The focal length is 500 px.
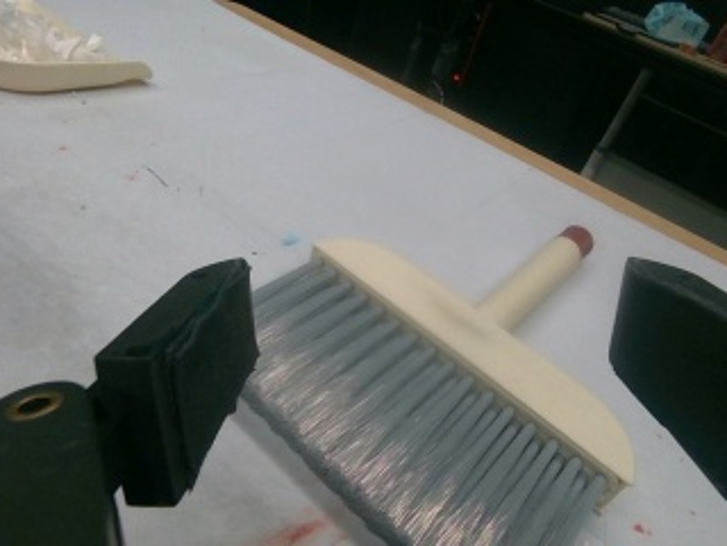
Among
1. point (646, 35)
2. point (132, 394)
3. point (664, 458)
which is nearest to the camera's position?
point (132, 394)

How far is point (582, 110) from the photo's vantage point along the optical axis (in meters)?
1.631

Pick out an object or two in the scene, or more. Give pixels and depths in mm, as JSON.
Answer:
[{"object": "brush", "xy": [448, 351], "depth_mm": 197}]

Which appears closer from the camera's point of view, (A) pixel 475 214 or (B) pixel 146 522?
(B) pixel 146 522

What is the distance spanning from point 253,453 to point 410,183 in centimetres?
23.5

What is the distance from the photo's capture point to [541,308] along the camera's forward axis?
274 mm

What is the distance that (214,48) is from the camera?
0.468 meters

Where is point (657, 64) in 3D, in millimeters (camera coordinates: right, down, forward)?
(604, -427, 969)

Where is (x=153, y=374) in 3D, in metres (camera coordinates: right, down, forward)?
(-0.027, 0.013, 0.065)

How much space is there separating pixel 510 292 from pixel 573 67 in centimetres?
167.5

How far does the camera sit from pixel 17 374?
0.171 metres

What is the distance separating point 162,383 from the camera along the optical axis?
0.219 feet

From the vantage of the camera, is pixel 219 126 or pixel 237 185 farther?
pixel 219 126

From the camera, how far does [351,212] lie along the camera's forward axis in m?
0.303

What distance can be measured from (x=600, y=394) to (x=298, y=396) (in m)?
0.151

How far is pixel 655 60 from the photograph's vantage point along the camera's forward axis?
968 mm

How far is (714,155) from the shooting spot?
1.412 metres

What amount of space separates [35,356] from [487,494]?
6.31 inches
